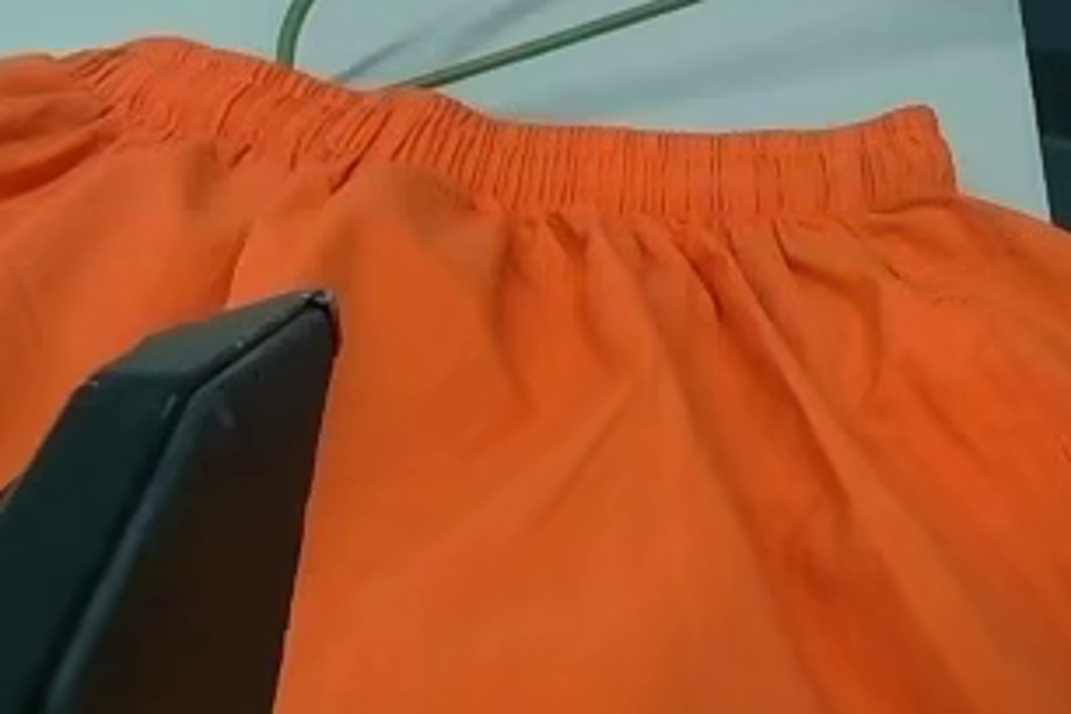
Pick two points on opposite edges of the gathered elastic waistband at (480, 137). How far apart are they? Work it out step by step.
Real size ≈ 20.9 cm
Endpoints: (106, 103), (953, 181)
Size in pixels = √((953 - 106)² + (181 - 103)²) = 851 px
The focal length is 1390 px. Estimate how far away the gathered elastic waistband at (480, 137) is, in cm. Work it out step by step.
Depth = focal length · real size / size in pixels = 1390 · 20.9 / 851 = 34.1 cm
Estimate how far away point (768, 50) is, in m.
0.392
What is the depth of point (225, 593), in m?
0.079
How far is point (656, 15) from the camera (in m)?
0.409
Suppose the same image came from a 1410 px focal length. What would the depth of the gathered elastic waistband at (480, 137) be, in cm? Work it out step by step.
Depth = focal length · real size / size in pixels = 1410 · 20.9 / 851 = 34.6 cm
